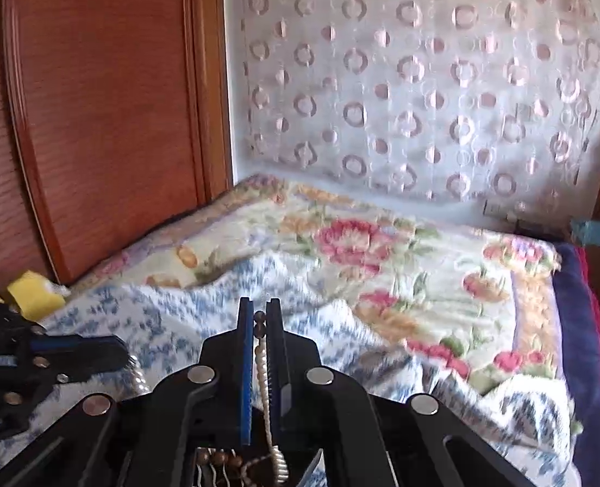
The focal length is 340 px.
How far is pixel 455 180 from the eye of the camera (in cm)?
179.4

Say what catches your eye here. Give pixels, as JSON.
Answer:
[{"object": "black jewelry box", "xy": [293, 473]}]

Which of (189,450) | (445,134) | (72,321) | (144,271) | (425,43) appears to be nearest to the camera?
(189,450)

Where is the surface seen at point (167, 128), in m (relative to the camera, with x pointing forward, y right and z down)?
(1.104, -0.477, -0.422)

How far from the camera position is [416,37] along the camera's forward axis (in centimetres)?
149.6

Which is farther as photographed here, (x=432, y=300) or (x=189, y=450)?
(x=432, y=300)

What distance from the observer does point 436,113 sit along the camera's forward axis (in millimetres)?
1664

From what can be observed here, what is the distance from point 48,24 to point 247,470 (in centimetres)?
103.1

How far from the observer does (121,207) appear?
1000 mm

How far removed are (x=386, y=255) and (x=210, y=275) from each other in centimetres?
55.0

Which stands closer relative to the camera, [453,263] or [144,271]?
[144,271]

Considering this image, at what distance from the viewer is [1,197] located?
61.2 centimetres

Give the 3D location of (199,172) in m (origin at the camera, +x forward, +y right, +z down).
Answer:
(1.328, -0.417, -0.296)

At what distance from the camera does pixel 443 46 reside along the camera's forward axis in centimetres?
145.9

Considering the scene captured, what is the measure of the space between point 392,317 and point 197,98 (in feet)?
3.445

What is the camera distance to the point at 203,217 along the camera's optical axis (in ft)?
3.795

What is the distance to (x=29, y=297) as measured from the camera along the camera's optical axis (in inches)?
20.35

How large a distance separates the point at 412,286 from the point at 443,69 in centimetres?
130.1
